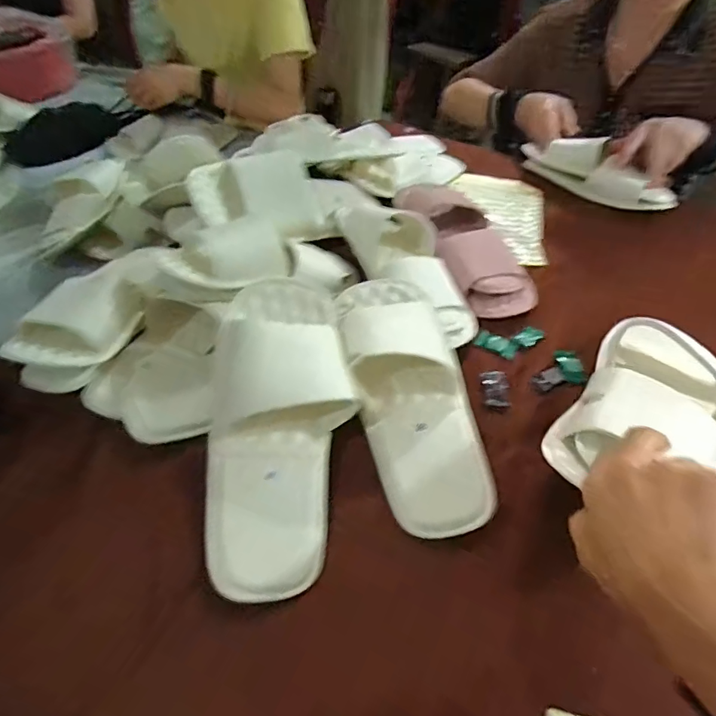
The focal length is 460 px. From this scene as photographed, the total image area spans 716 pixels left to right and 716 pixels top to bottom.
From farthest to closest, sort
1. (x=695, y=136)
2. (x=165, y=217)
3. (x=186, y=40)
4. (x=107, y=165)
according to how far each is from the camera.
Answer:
(x=186, y=40) → (x=107, y=165) → (x=695, y=136) → (x=165, y=217)

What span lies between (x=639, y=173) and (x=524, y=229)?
0.656 feet

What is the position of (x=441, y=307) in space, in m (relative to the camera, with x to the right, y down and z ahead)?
(0.094, -0.057, 0.523)

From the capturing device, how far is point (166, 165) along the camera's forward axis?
0.64m

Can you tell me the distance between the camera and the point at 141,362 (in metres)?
0.46

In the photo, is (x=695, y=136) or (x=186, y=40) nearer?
(x=695, y=136)

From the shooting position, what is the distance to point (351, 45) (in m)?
1.27

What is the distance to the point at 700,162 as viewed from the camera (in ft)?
2.40

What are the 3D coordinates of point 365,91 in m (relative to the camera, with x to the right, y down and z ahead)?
(0.021, -0.781, 1.347)

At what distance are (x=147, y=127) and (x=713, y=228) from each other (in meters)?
1.08

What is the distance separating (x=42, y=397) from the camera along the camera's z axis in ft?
1.38

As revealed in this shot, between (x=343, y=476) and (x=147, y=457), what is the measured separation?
16.9 centimetres

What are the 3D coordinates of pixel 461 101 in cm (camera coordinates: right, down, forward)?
(20.6, -51.3, 92.7)

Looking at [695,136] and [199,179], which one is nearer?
[199,179]

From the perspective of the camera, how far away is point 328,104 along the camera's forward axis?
1.41 metres

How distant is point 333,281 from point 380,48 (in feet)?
3.62

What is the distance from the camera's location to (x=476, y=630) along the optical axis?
34.4 centimetres

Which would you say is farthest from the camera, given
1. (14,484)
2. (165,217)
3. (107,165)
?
(107,165)

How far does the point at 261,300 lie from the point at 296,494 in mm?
171

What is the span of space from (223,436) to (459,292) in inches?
12.59

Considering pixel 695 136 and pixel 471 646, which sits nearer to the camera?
pixel 471 646

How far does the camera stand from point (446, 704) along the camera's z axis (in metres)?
0.33

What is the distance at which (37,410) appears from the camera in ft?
1.36
